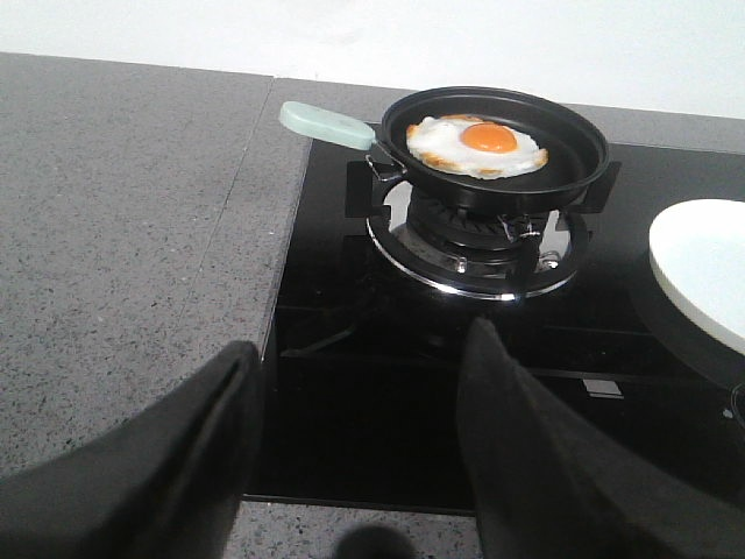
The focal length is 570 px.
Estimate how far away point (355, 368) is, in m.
0.349
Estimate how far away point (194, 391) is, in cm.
9.4
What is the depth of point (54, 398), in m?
0.322
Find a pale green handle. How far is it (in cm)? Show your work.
Pixel: (311, 121)
Edges: (279, 112), (375, 139)
Span in pixels = √((375 - 279)² + (139 - 112)²) = 100 px
Actual span ≈ 6.3 cm
Distance from the camera = focal length × actual span / span in pixels = 570 × 6.3 / 100 = 35.9 cm
